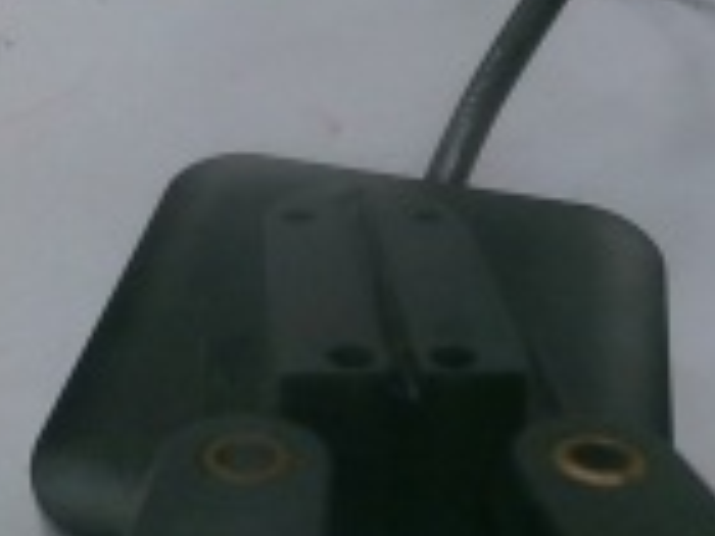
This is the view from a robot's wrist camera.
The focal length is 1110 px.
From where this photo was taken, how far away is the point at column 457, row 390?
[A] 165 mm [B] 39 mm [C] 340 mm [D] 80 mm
D
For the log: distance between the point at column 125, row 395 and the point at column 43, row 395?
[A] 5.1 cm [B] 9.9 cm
B
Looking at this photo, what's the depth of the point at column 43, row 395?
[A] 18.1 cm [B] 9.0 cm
A
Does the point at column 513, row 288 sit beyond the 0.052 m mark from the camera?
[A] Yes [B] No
A
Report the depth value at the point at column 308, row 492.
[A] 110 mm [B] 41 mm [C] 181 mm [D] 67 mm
D
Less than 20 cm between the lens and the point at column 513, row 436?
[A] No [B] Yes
B
